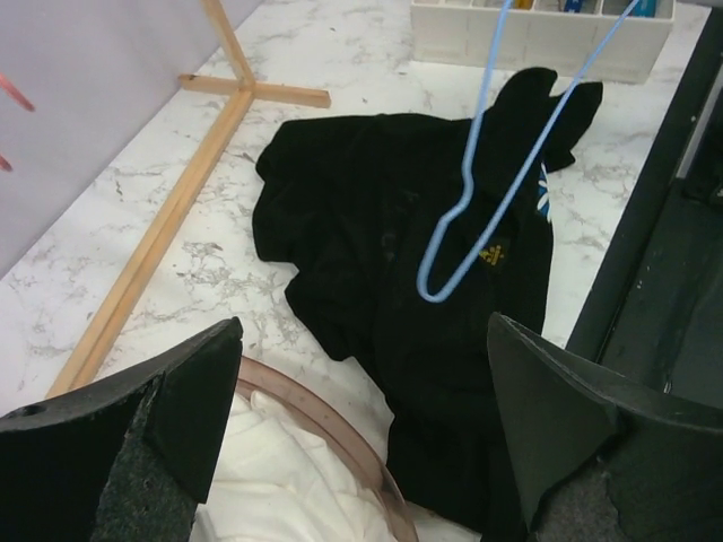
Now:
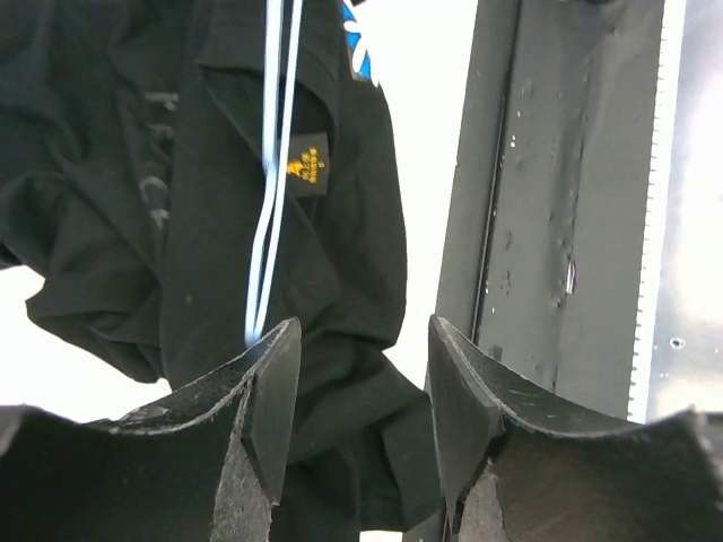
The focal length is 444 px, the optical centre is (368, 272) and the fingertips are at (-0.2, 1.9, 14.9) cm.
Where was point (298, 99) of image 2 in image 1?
[504, 217]
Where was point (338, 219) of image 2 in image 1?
[504, 290]
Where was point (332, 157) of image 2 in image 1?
[510, 254]
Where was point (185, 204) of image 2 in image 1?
[408, 255]
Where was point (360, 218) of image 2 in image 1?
[517, 297]
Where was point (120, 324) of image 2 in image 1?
[339, 313]
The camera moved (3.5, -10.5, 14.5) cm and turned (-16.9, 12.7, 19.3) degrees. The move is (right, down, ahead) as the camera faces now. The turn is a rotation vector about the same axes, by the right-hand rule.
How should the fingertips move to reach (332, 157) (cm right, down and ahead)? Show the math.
In image 1: (510, 254)
Lens distortion: small
Without the rotation = (510, 254) rotated by (16.9, -12.7, -19.3) degrees = (378, 91)
Disparity in y = 91 - 157 = -66 px
Pixels from centre = 91 - 272 = -181 px
Depth = (focal length × move down - pixels from centre × move ahead) / disparity = (444 × (-10.5) - (-181) × 14.5) / (-66) = (-4662 - (-2624.5)) / (-66) = -2037.5 / (-66) = 30.9 cm
Right of the camera = (x - centre x) × depth / focal length = (332 - 368) × 30.9 / 444 = -2.5 cm
Down from the camera = (y - centre y) × depth / focal length = (157 - 272) × 30.9 / 444 = -8.0 cm
Offset = (right, down, depth) - fingertips = (-2.5, -8.0, 30.9) - (-0.2, 1.9, 14.9) = (-2.3, -9.9, 16.0) cm
Between the fingers? no
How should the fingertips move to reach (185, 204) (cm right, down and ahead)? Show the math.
In image 1: (408, 255)
Lens distortion: small
Without the rotation = (408, 255) rotated by (16.9, -12.7, -19.3) degrees = (278, 124)
Disparity in x = 278 - 185 = 93 px
Pixels from centre = 278 - 368 = -90 px
Depth = (focal length × move right - pixels from centre × move ahead) / disparity = (444 × 3.5 - (-90) × 14.5) / 93 = (1554 - (-1305)) / 93 = 2859 / 93 = 30.7 cm
Right of the camera = (x - centre x) × depth / focal length = (185 - 368) × 30.7 / 444 = -12.7 cm
Down from the camera = (y - centre y) × depth / focal length = (204 - 272) × 30.7 / 444 = -4.7 cm
Offset = (right, down, depth) - fingertips = (-12.7, -4.7, 30.7) - (-0.2, 1.9, 14.9) = (-12.5, -6.6, 15.8) cm
Between the fingers? no
